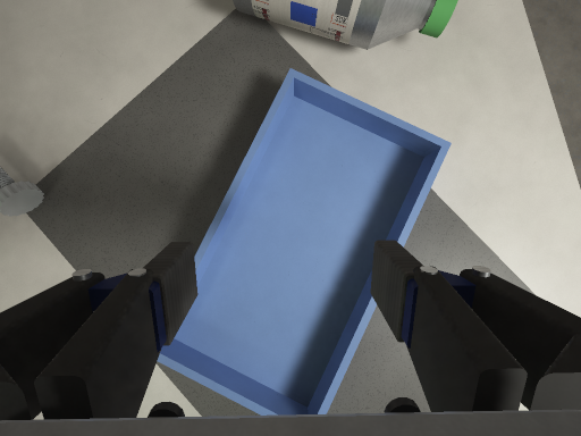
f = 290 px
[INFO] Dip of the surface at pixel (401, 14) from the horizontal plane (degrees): 66
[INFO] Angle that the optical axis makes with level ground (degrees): 86
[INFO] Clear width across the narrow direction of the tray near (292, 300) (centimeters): 11
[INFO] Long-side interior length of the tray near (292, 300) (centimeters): 21
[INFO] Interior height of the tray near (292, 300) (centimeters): 3
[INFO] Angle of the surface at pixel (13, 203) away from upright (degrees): 0
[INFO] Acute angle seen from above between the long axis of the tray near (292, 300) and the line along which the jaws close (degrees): 64
